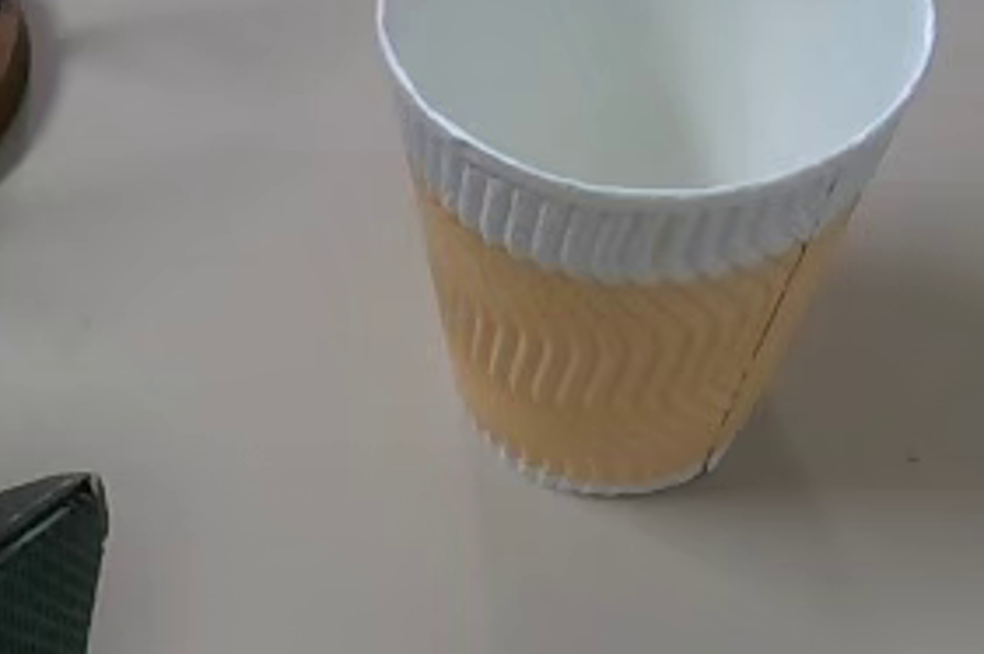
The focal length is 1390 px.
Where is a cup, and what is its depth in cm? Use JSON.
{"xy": [656, 40], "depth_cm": 21.6}
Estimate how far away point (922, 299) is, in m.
0.251
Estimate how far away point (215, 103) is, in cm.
28.3
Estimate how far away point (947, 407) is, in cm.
23.9
